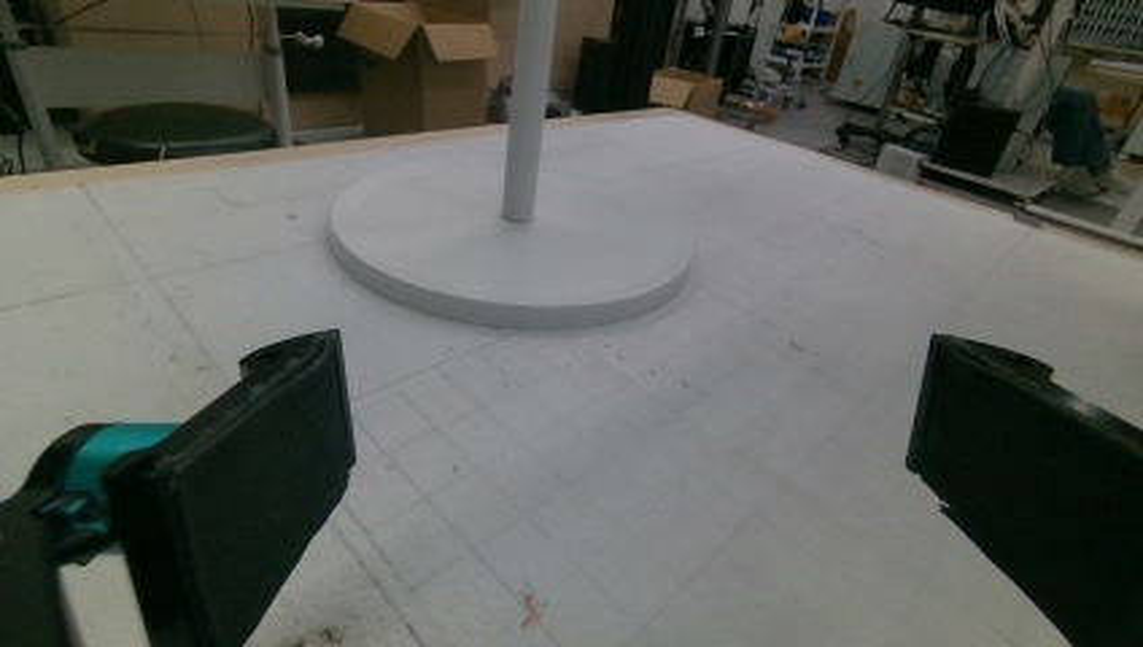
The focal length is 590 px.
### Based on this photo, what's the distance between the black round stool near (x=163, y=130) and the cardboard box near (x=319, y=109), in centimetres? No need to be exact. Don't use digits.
one hundred fifty-three centimetres

